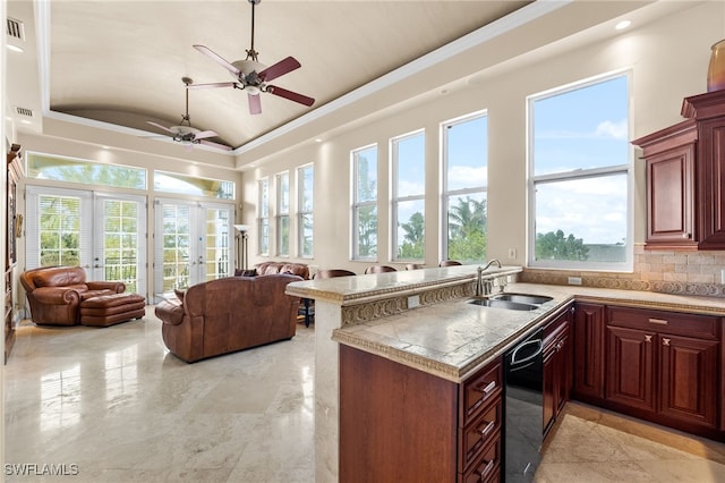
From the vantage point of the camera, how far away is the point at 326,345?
1.75 meters

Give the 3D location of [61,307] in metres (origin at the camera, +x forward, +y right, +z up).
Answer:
(5.21, -4.66, -1.03)

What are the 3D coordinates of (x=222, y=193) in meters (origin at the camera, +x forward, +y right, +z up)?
(8.81, -3.66, 1.26)

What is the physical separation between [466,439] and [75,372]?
4.13 meters

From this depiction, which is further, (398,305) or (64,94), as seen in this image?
(64,94)

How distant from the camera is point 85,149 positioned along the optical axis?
669 cm

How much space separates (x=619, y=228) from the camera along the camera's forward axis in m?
3.38

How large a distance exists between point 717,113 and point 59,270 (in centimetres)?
854

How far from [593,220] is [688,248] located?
3.13 feet

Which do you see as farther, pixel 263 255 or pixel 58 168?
pixel 263 255

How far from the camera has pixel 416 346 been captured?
144 centimetres

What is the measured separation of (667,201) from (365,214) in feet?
13.3

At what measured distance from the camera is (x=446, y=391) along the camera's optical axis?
1302 mm

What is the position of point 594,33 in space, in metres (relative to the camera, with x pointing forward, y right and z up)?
(3.22, 2.22, 1.99)

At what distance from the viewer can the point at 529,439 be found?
6.06 feet

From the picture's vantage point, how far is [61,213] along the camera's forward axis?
252 inches

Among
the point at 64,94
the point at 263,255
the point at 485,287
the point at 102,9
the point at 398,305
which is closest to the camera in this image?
the point at 398,305

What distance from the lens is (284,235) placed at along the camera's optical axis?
7.91 m

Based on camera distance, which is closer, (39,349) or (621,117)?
(621,117)

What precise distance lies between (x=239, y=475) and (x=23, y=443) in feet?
5.31

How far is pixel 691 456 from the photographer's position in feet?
7.38

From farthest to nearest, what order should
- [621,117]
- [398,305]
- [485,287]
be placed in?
[621,117] > [485,287] > [398,305]

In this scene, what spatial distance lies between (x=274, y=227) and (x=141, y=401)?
5.43m
